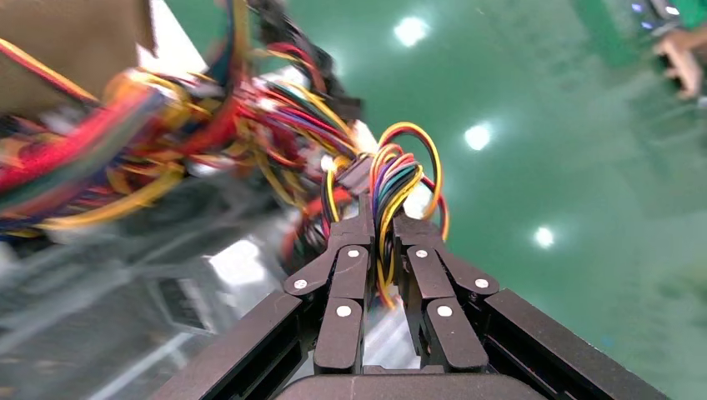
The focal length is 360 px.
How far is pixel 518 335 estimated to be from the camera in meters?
0.085

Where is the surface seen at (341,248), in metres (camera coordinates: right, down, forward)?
(-0.005, 0.014, 0.118)

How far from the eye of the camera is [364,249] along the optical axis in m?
0.116

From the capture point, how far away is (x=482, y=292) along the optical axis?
0.315 ft

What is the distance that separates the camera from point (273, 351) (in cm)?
8.8

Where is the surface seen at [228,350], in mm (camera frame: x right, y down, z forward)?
(-27, 31, 78)

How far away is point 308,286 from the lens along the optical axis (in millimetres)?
99

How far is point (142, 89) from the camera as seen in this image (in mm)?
164

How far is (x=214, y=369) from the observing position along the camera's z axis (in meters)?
0.073

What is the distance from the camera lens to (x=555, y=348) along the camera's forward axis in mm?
78

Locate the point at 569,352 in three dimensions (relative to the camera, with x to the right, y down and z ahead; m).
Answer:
(0.045, 0.031, 0.076)

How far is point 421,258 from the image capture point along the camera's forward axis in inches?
4.40
